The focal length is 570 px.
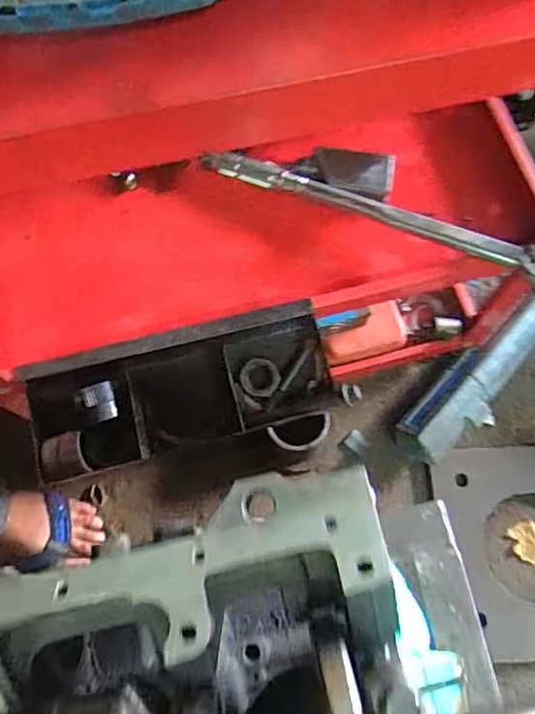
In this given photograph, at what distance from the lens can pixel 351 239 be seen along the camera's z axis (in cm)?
63.5

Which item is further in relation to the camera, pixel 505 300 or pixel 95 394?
pixel 505 300

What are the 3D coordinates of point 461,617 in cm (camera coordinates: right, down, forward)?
(19.3, 25.7, 56.5)

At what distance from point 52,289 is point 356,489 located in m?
0.486

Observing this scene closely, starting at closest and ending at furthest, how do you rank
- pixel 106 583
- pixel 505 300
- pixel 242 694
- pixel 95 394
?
1. pixel 106 583
2. pixel 242 694
3. pixel 95 394
4. pixel 505 300

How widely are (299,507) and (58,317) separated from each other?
17.90 inches

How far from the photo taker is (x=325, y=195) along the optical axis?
0.640 metres

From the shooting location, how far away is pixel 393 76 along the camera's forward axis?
306mm

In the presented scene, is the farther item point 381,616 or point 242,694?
point 242,694

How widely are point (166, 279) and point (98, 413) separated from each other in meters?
0.170

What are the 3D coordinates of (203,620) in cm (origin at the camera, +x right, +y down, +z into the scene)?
(-3.0, 12.6, 28.1)

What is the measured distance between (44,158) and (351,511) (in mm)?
249

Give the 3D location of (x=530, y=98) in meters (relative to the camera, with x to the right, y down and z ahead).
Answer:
(0.500, -0.491, 1.023)

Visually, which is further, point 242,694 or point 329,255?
point 329,255

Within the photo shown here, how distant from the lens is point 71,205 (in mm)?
662

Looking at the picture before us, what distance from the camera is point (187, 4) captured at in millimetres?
290

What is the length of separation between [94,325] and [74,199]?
15.0 centimetres

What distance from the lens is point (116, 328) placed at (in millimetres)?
640

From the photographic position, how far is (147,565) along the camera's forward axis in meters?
0.289

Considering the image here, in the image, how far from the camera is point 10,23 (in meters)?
0.278

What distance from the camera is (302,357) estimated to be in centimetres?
61.5

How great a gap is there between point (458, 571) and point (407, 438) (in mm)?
315

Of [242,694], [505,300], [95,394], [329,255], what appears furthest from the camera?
[505,300]
